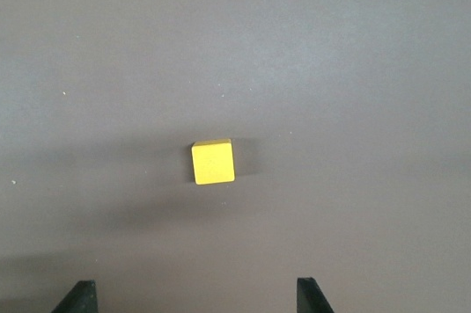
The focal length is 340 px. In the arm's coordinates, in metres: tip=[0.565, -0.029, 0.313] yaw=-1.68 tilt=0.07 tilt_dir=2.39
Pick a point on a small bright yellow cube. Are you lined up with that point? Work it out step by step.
Small bright yellow cube: pixel (212, 156)
Going straight down, the gripper lands at: (218, 169)
Gap right in the image ≈ -0.008 m
Gap up in the image ≈ 0.017 m
Image right, in the arm's axes = (cos(yaw), sin(yaw)) = (cos(-1.68), sin(-1.68)) = (-0.109, -0.994)
Image up, in the arm's axes = (-sin(yaw), cos(yaw)) = (0.994, -0.109)
Move = gap right * image right + gap up * image up = -0.008 * (-0.109, -0.994) + 0.017 * (0.994, -0.109) = (0.018, 0.006) m
Target = tip + move = (0.565, -0.029) + (0.018, 0.006) = (0.583, -0.023) m
Length of the move = sqrt(0.018^2 + 0.006^2) = 0.019 m
Lined up (within 0.02 m)? 0.019 < 0.02, so yes
